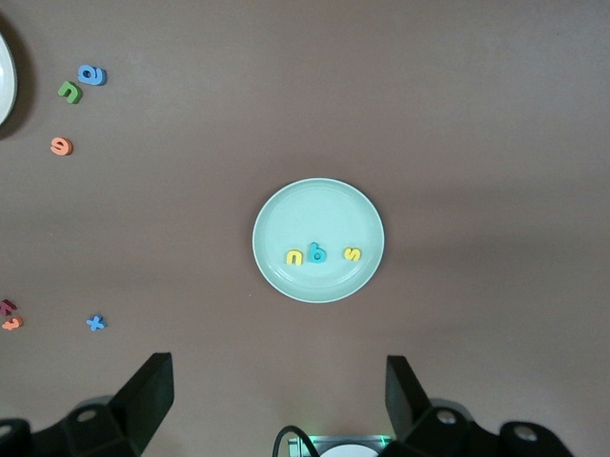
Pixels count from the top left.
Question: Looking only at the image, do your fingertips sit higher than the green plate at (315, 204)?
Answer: No.

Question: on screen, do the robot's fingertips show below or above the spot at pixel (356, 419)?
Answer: Above.

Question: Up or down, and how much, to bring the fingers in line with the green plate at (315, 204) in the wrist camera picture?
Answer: 5.2 cm up.

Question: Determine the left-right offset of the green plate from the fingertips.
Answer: 2.6 cm right.

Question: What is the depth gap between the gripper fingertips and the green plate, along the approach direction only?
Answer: 40.5 cm.

